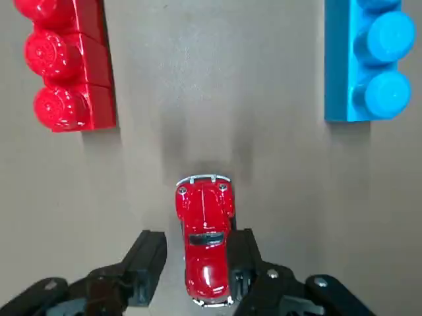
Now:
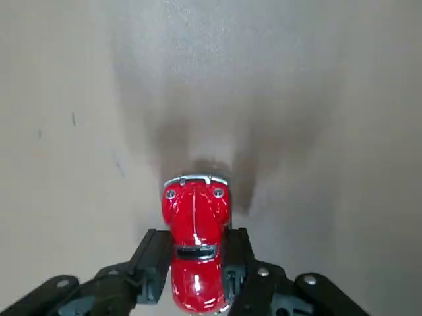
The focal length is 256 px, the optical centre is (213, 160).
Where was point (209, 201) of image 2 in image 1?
moved
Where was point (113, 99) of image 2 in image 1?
hidden
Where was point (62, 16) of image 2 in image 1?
[116, 223]
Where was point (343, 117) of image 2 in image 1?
hidden
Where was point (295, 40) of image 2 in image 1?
[275, 235]
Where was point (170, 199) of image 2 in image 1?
moved
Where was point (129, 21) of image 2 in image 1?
[162, 225]
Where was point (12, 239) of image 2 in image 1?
out of view
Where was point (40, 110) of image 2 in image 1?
hidden
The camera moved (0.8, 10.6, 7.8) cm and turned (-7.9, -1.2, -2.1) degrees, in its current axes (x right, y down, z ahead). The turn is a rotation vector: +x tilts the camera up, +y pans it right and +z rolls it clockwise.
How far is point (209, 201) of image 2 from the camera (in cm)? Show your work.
Same point in image 1: it moved, so can't triangulate
Depth ≈ 14.9 cm
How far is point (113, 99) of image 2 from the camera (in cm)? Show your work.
Same point in image 1: hidden, so can't triangulate
Depth ≈ 16.3 cm
